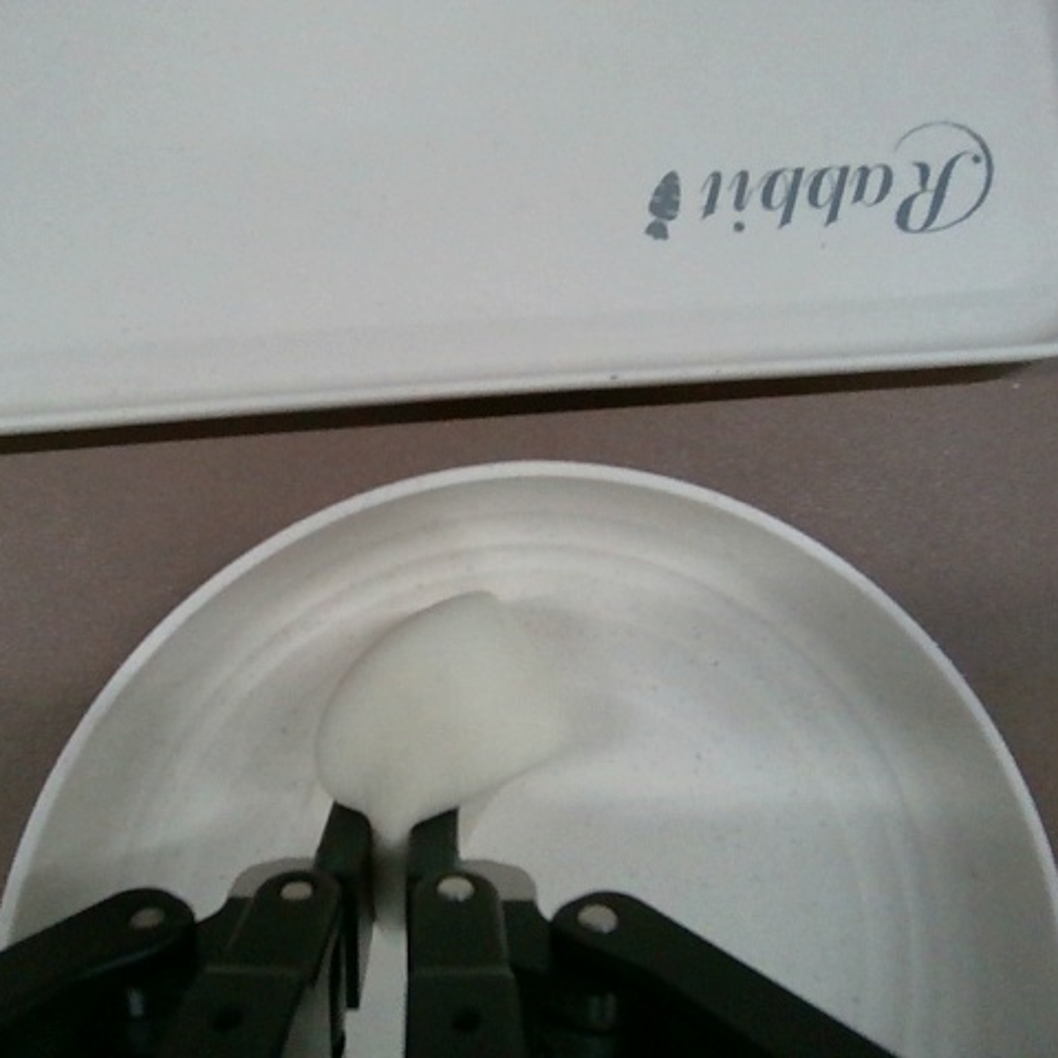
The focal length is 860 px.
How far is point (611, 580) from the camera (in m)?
0.173
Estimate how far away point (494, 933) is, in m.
0.108
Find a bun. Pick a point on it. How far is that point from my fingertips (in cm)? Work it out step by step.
Where the fingertips would meet: at (396, 861), depth ≈ 16.4 cm
Bun: at (437, 721), depth ≈ 15.4 cm
Ahead = object depth - fingertip depth = 15.4 - 16.4 = -1.0 cm
Right of the fingertips ≈ 0.8 cm
Down from the fingertips ≈ -2.9 cm
Straight-line distance = √(ahead² + right² + down²) = √((-1.0)² + 0.8² + (-2.9)²) = 3.2 cm
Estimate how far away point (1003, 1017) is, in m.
0.157
